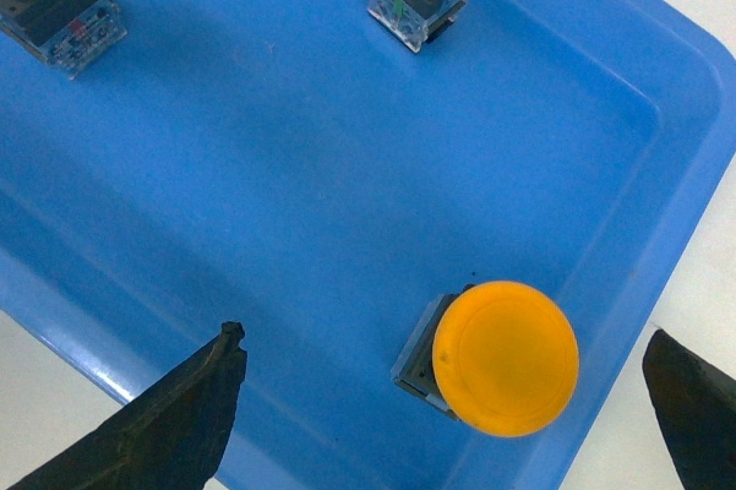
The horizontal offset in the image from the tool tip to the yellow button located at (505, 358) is 1.6 centimetres right.
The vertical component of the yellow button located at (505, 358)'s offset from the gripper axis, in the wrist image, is 1.3 centimetres down.
